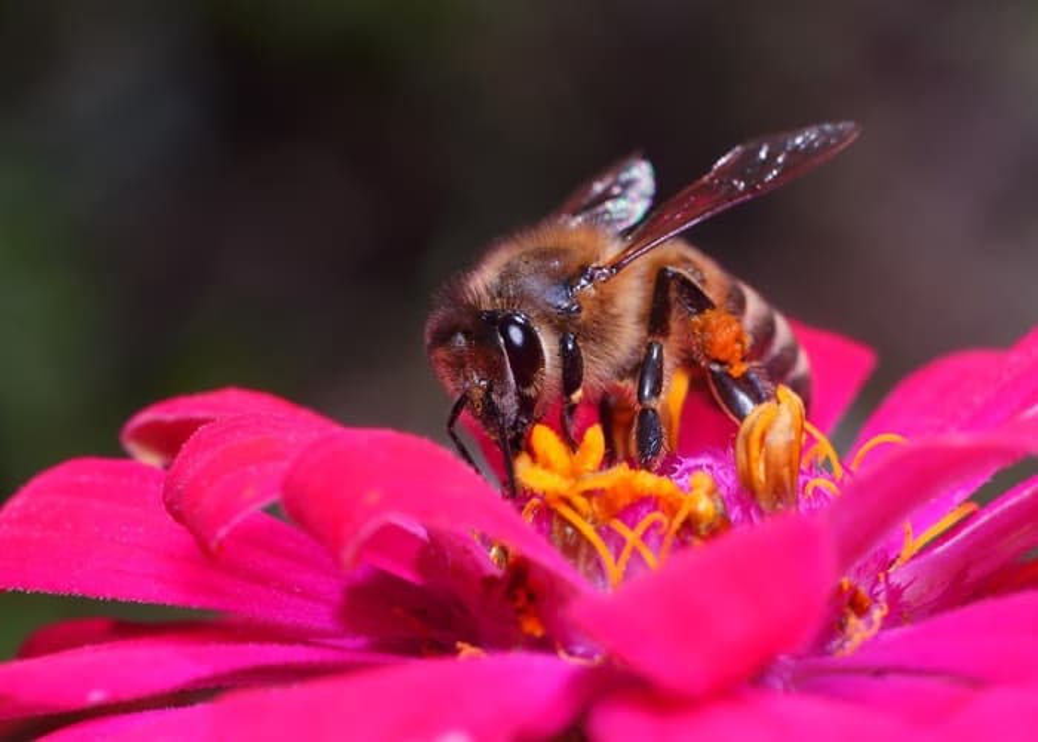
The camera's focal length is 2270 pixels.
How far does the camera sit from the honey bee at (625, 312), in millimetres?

Looks like 61 millimetres.

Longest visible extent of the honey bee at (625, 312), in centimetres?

Roughly 1.3 centimetres at its longest.

